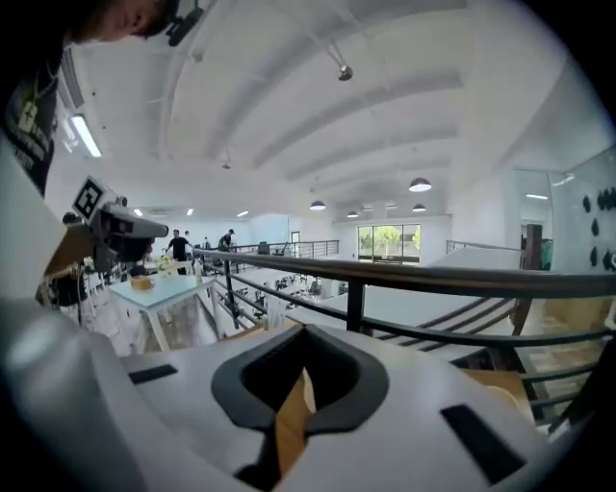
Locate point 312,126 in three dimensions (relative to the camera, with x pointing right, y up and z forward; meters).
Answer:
(0.087, 2.733, 2.674)

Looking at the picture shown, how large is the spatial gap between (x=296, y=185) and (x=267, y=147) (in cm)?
219.4

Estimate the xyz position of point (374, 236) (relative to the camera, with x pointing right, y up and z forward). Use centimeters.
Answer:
(320.1, 59.7, 665.5)

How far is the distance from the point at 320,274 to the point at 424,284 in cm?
38.3

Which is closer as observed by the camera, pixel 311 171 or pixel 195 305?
pixel 195 305

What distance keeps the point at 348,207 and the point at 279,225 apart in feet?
11.449

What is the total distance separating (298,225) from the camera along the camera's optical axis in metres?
6.299

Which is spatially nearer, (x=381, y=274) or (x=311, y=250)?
(x=381, y=274)

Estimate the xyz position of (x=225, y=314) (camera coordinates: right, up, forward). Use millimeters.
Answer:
(-1170, -929, 1805)

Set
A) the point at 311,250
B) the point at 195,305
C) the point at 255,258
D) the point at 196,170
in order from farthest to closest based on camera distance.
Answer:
the point at 311,250
the point at 196,170
the point at 195,305
the point at 255,258

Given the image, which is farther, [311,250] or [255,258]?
[311,250]

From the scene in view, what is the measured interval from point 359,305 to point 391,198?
21.348ft

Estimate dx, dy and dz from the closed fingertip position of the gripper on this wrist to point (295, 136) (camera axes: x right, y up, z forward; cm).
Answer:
(-31.5, 275.4, 288.0)

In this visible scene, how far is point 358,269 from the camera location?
502 mm

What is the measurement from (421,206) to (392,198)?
4.207ft

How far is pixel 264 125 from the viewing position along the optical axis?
2.540m

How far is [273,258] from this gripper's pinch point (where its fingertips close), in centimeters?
73.9

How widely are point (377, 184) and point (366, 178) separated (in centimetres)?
99.6

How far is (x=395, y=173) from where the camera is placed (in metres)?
4.197

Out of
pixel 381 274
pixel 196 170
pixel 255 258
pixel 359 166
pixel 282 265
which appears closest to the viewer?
pixel 381 274

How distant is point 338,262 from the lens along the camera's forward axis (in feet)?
1.856

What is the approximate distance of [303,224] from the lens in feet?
20.901

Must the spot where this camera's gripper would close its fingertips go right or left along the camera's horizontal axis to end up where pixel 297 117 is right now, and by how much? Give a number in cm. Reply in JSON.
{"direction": "left", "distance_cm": 21.5}

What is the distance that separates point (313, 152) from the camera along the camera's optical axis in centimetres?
375.0

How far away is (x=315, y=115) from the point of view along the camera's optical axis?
7.969ft

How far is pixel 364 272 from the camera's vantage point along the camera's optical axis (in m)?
0.487

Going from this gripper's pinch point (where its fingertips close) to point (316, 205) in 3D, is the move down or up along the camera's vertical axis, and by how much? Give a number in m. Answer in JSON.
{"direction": "up", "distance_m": 1.458}
